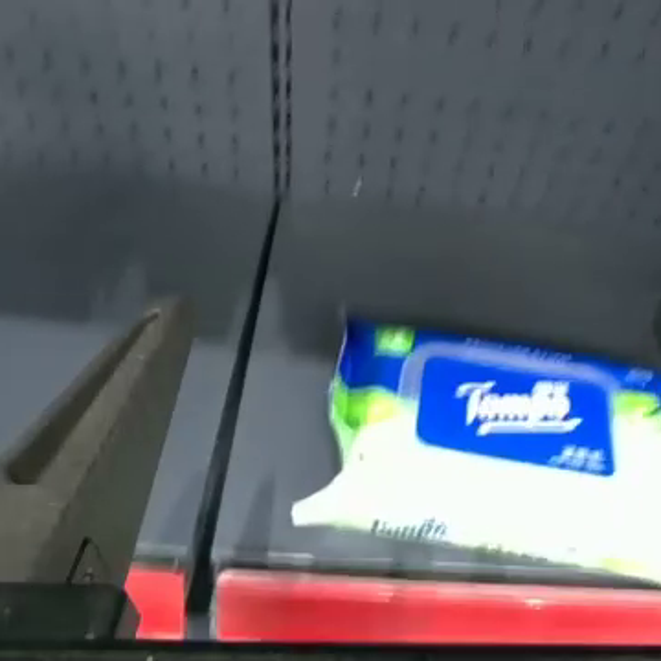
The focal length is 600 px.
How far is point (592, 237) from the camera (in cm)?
48.2
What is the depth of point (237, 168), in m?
0.47
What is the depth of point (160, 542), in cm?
28.8
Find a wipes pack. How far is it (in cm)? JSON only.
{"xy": [507, 441], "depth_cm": 28.5}
